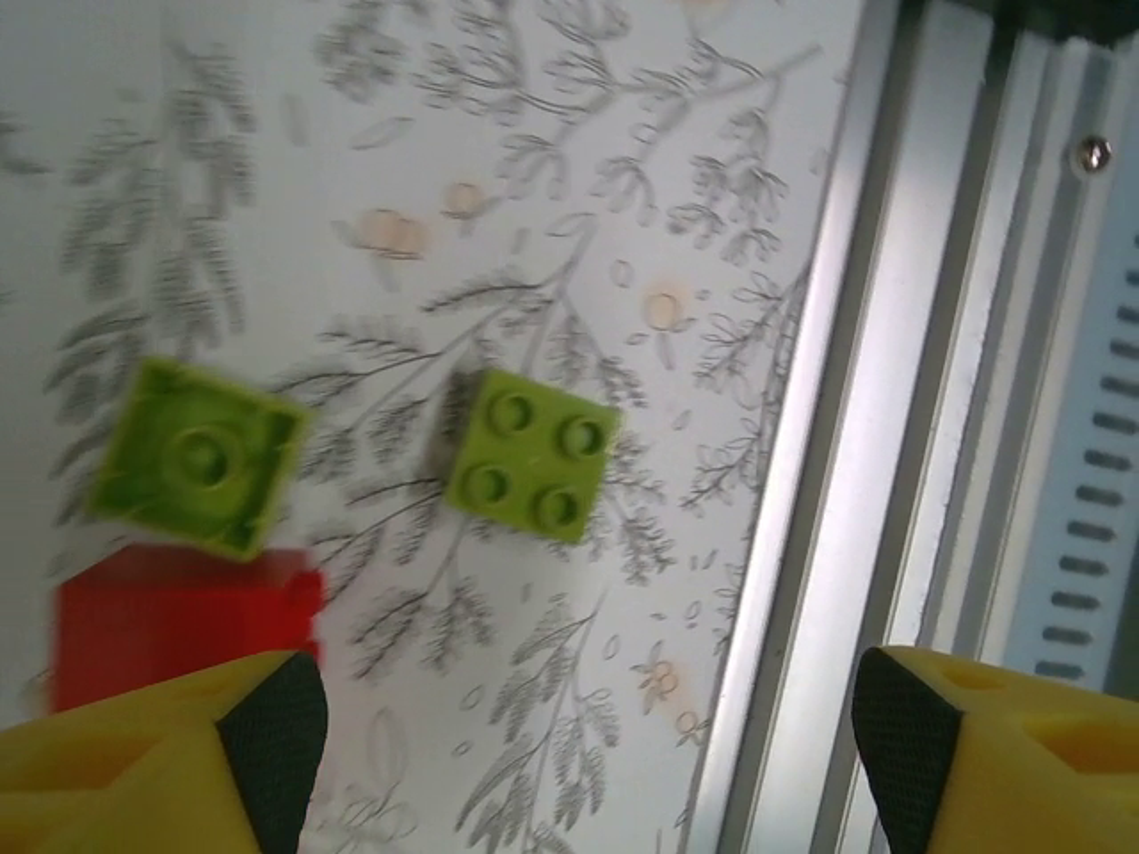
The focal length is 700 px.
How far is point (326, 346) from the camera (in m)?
0.157
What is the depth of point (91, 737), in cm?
7.0
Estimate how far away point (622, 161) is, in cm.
16.9
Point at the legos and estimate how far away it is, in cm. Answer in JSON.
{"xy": [531, 451], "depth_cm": 14.9}
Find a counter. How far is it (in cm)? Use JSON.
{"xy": [445, 143], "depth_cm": 16.0}
